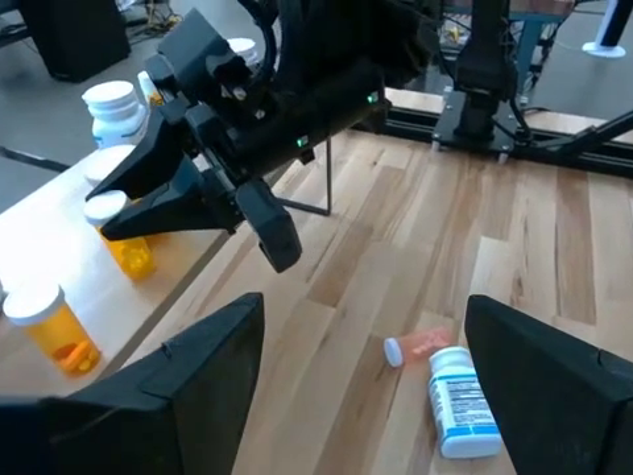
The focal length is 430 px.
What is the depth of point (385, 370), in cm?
41.1
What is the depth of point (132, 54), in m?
3.489
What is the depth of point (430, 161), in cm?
67.8
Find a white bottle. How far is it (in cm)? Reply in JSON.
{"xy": [116, 110], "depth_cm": 35.3}
